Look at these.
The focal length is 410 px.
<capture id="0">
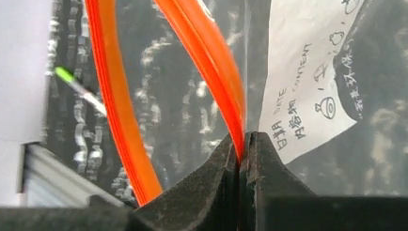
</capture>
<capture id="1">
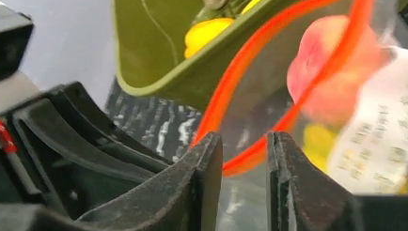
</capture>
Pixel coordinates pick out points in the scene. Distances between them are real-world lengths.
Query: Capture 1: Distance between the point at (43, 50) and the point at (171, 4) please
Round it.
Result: ~11 inches
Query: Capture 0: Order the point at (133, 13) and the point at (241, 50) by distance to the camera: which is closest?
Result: Going with the point at (241, 50).
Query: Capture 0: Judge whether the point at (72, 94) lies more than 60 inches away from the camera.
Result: Nope
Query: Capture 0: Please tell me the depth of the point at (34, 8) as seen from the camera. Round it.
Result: Its depth is about 28 inches.
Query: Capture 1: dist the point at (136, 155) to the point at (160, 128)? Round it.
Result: roughly 17 inches
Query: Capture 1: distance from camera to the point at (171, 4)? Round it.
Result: 26 inches or so.
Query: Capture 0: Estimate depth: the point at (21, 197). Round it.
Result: About 32 inches.
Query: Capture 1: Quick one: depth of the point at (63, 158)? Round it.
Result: Close to 10 inches.
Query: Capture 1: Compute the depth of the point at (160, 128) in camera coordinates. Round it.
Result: Close to 28 inches.
